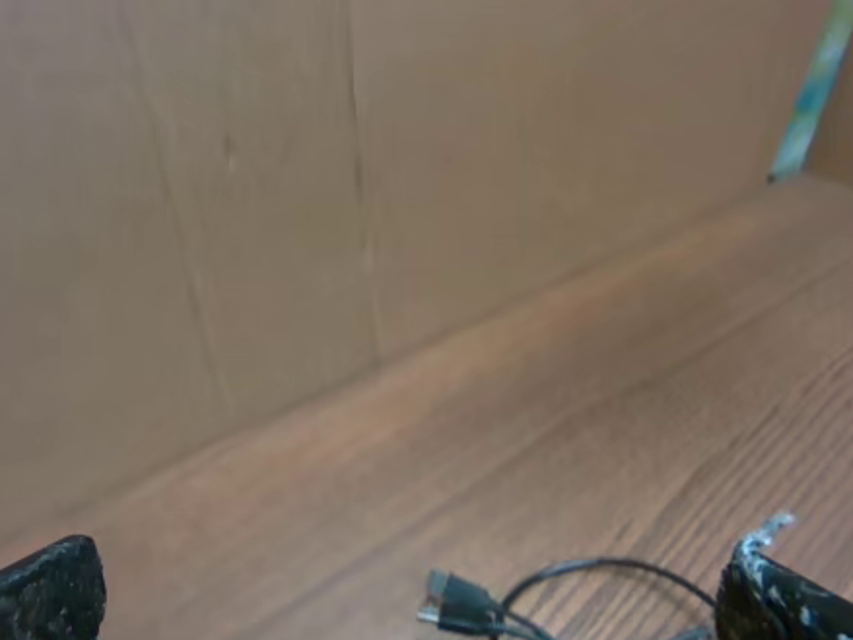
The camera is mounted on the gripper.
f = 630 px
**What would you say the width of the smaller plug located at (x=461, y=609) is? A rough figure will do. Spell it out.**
Three centimetres

